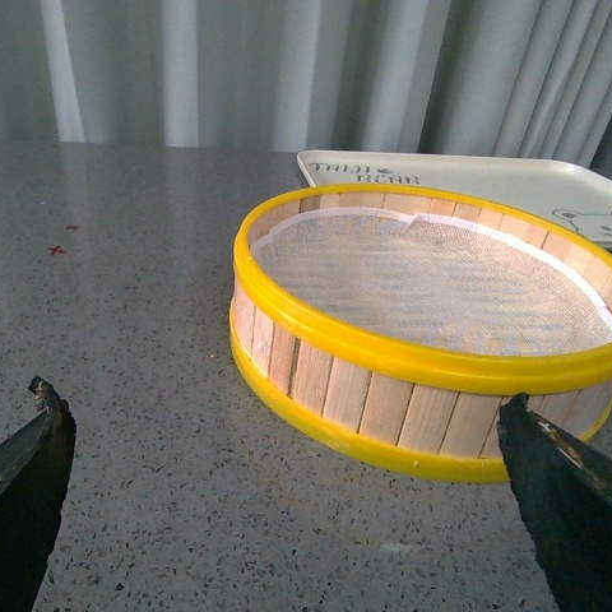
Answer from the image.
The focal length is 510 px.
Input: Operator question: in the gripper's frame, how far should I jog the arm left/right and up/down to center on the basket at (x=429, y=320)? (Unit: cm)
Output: 10 centimetres right; 8 centimetres down
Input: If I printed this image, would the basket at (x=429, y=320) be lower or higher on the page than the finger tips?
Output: higher
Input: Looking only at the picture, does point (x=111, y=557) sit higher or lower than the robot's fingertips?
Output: lower
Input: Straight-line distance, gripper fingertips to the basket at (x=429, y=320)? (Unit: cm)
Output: about 22 centimetres
